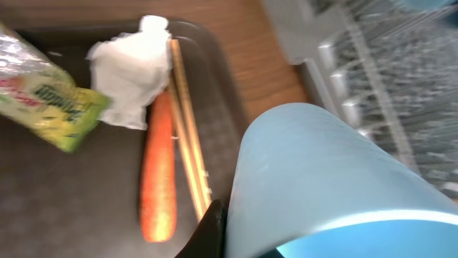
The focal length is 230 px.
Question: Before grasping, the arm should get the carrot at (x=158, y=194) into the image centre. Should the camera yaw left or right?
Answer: Left

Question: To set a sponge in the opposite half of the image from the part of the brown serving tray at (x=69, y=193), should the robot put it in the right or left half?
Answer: Right

